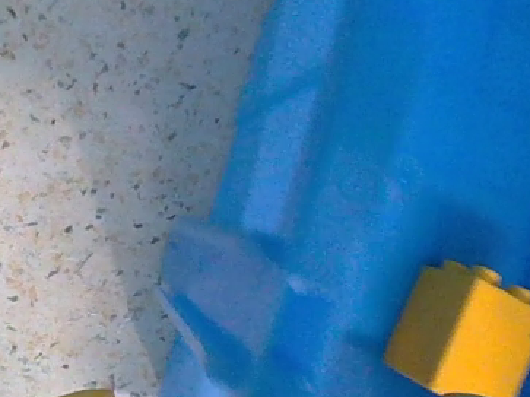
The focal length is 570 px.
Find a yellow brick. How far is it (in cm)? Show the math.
Position in the image: (467, 334)
Edge pixels: (442, 393), (495, 274)
Size in pixels = sqrt((495 - 442)^2 + (393 - 274)^2) = 130 px
Physical size: about 4.2 cm
Distance = focal length * physical size / size in pixels = 570 * 4.2 / 130 = 18.4 cm
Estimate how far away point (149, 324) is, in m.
0.182
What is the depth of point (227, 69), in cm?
18.7
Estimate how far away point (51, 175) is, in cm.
17.2
